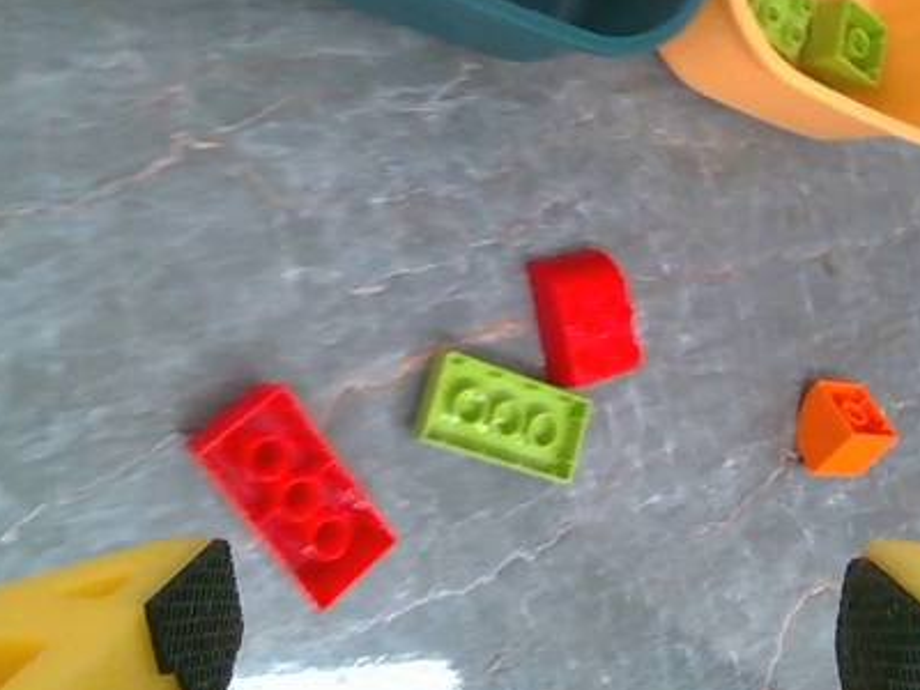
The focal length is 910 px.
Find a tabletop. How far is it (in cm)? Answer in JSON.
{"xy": [56, 201], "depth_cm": 25.9}
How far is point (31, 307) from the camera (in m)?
0.254
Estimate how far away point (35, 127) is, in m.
0.257
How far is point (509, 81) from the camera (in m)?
0.343
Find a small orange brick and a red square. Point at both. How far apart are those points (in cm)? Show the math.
Small orange brick: pixel (845, 426), depth ~ 39.4 cm
Red square: pixel (585, 316), depth ~ 33.3 cm
Difference in the image plane ~ 12.9 cm
Depth difference = 39.4 - 33.3 = 6.1 cm
Total distance = sqrt(difference in the image plane**2 + depth difference**2) = sqrt(12.9**2 + 6.1**2) = 14.3 cm
